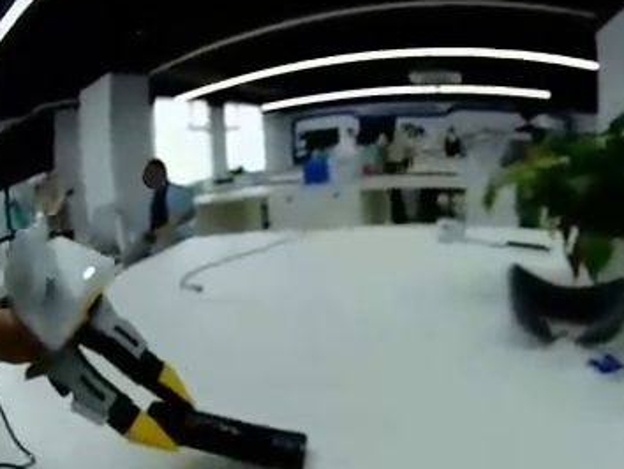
### Check the photo: how much farther is pixel column 233, row 207 than pixel column 362, row 178? Reply in plain English.
Approximately 0.72 metres.

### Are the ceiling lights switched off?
No, they are lit.

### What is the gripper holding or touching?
The gripper is holding a black, tube-shaped object.

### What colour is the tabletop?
The tabletop is white.

